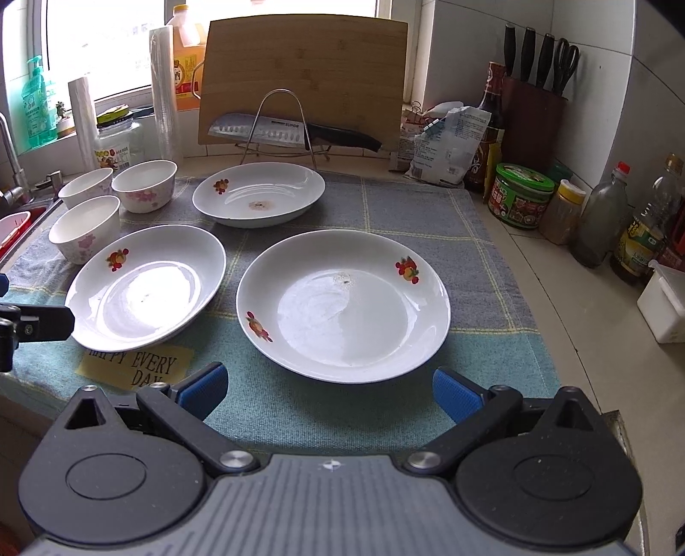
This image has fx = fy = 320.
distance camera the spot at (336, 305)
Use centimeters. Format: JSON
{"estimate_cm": 29.3}

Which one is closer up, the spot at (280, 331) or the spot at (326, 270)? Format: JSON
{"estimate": "spot at (280, 331)"}

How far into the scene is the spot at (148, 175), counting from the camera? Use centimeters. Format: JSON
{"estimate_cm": 43.5}

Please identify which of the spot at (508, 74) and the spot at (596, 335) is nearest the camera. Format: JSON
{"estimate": "spot at (596, 335)"}

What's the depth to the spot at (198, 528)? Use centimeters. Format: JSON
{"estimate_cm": 3.5}

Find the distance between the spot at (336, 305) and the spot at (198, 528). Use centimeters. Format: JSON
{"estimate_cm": 26.0}

